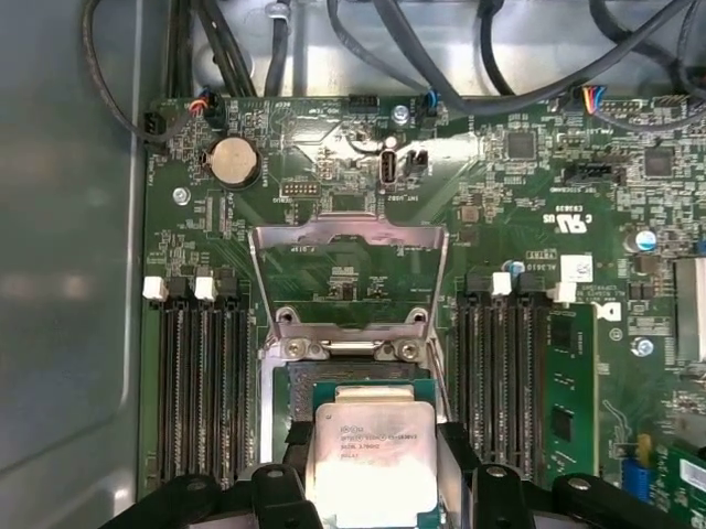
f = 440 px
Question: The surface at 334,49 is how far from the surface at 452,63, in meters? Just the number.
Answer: 0.056

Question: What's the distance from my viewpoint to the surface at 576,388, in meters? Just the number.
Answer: 0.155

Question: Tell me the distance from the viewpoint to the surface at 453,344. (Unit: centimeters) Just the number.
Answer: 18.1

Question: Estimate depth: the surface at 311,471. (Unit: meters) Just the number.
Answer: 0.131

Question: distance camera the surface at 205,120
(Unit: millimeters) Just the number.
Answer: 191

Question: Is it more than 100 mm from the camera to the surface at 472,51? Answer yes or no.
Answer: yes

